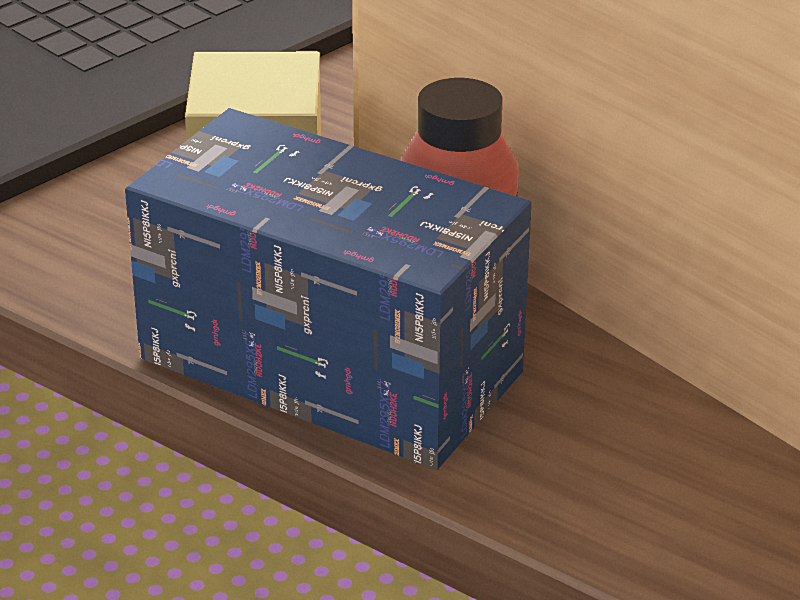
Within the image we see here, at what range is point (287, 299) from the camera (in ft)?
2.26

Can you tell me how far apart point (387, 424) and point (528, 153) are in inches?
4.93

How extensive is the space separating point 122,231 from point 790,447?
281 mm

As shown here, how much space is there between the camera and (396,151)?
2.685 feet

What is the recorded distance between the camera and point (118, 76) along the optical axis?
35.10 inches

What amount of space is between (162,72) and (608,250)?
25.1 cm

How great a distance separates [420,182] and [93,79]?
0.786ft

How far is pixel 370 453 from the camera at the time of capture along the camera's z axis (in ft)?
2.30

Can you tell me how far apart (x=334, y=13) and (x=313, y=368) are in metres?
0.29

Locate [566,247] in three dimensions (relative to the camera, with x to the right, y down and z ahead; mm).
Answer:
(62, -20, 759)

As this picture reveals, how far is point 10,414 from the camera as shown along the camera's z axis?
2.04 m

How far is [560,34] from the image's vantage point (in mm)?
715

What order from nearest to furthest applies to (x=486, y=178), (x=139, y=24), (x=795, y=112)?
(x=795, y=112)
(x=486, y=178)
(x=139, y=24)

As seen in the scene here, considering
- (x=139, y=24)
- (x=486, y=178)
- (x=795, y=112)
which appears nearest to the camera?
(x=795, y=112)

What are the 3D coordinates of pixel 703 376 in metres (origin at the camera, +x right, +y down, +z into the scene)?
(0.109, 0.027, 0.728)

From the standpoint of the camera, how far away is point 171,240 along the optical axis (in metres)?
0.70

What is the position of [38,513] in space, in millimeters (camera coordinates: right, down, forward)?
(-343, 202, 1923)

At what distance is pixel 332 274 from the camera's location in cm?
67.1

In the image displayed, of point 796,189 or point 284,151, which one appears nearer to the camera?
point 796,189

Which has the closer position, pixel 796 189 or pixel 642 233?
pixel 796 189

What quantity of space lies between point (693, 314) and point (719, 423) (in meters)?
0.04

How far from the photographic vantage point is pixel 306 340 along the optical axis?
27.31 inches

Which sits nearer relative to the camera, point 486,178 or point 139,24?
point 486,178
